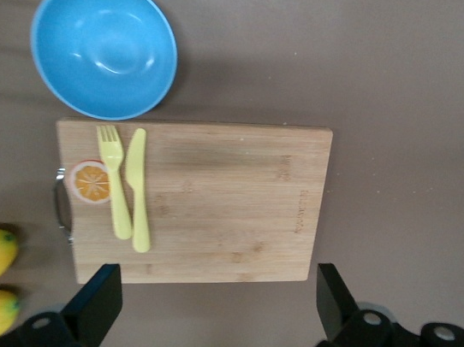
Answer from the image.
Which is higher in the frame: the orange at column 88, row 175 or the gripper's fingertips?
the orange at column 88, row 175
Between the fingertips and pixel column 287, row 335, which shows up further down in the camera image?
pixel column 287, row 335
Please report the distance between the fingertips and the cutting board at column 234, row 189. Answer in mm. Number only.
267
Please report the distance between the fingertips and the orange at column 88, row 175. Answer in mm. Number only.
295
